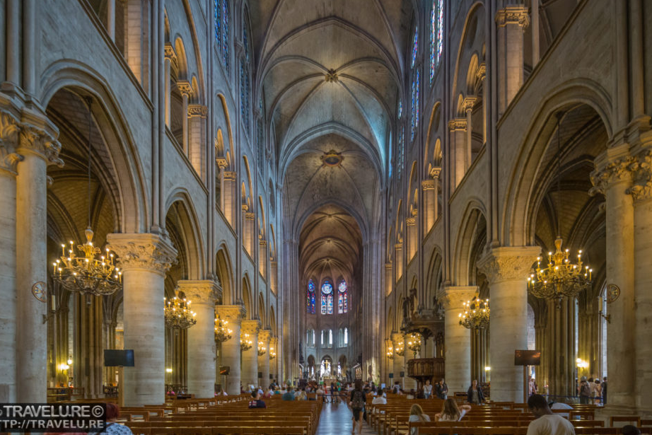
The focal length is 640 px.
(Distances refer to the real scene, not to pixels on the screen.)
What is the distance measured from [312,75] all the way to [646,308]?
3469 centimetres

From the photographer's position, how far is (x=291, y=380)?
193 ft

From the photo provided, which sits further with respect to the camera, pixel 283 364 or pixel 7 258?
pixel 283 364

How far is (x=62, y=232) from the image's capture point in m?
24.7

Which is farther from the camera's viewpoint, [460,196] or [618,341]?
[460,196]

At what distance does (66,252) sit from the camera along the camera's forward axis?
26144 millimetres

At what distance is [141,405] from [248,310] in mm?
18921

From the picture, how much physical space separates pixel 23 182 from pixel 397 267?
114ft

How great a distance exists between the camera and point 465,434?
929 centimetres

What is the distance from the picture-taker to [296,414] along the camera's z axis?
43.6 feet

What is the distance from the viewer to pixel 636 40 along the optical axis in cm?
965

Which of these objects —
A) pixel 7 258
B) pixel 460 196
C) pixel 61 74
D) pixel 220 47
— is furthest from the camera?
pixel 220 47

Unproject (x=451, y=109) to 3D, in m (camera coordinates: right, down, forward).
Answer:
(4.54, -3.89, 23.24)

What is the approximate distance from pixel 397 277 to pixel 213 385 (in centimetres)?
2187

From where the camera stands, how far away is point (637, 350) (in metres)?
9.27

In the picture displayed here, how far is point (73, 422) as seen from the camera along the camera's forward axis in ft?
18.3

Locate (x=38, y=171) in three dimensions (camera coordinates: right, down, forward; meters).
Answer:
(-3.96, -0.63, 8.81)

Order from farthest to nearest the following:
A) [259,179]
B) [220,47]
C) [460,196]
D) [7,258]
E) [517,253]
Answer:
[259,179] → [220,47] → [460,196] → [517,253] → [7,258]

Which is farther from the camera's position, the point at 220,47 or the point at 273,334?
the point at 273,334

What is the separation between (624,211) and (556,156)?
659cm

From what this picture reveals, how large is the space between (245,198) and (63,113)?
19301 mm

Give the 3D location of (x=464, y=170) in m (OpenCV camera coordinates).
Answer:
(4.97, -1.68, 23.13)

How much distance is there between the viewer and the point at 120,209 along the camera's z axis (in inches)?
580
